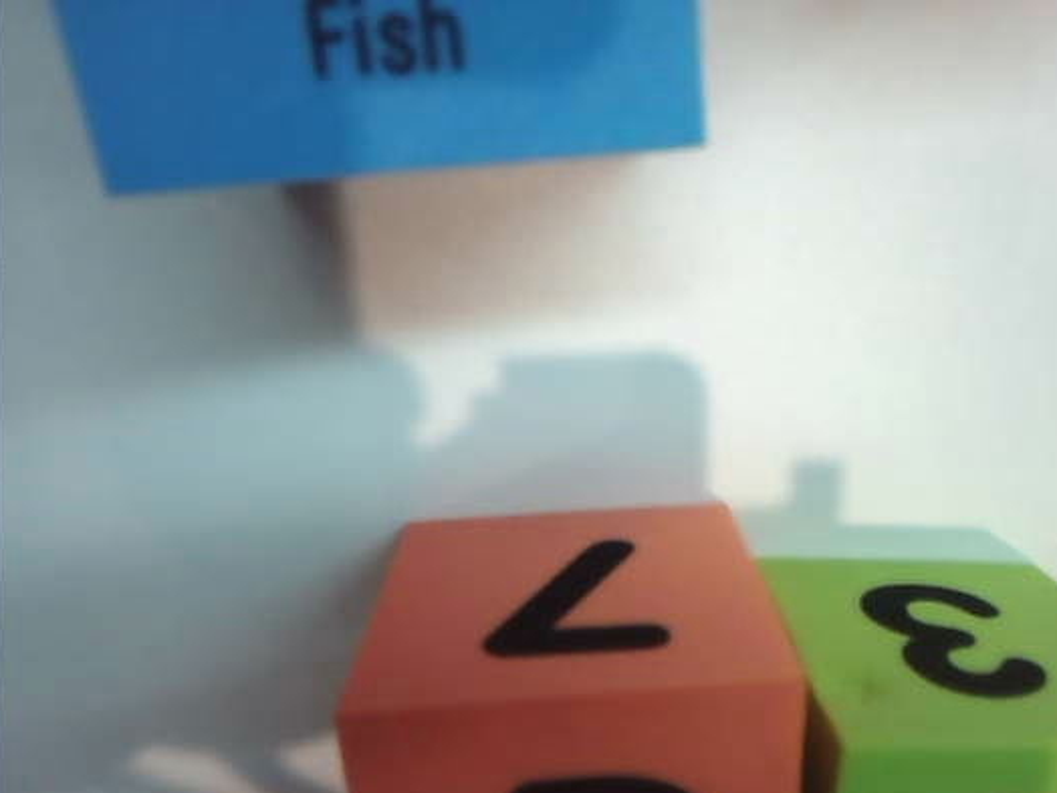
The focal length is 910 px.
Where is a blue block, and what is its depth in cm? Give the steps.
Location: (384, 81)
Edges: (81, 96), (705, 96)
Span in the image = 705 - 81 = 624 px
Physical span ~ 4.9 cm
Distance from the camera = focal length * physical span / span in the image = 910 * 4.9 / 624 = 7.1 cm
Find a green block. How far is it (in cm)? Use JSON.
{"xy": [997, 749], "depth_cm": 10.6}
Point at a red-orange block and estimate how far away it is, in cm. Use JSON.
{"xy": [575, 749], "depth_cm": 9.7}
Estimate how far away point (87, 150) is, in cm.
11.8
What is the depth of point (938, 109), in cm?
12.7
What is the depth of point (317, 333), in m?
0.129
